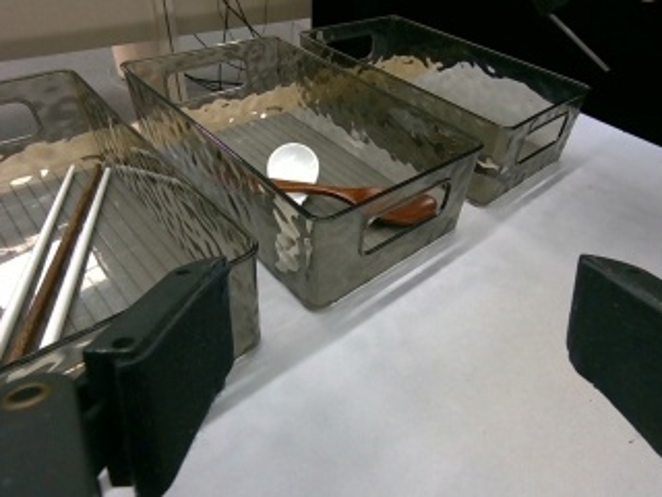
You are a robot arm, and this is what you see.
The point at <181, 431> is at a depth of 7.5 cm.
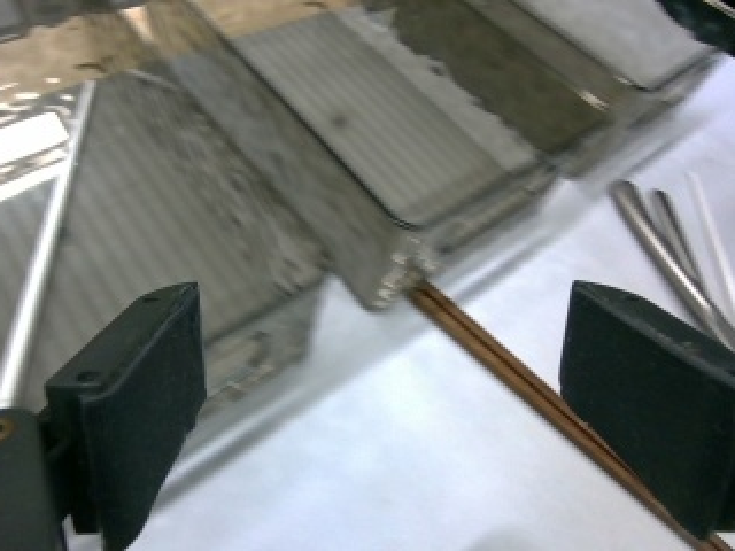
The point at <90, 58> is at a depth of 31.8 cm.
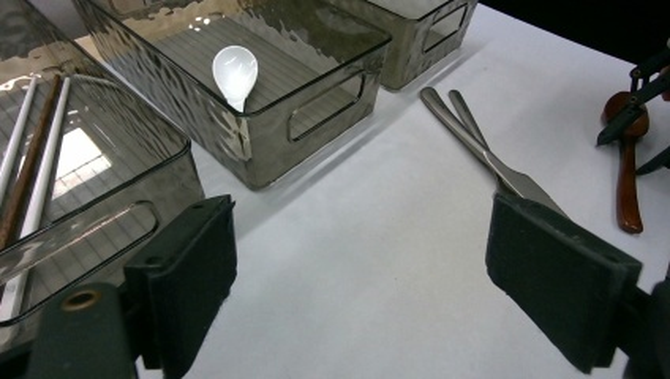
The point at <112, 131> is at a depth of 28.8 cm.
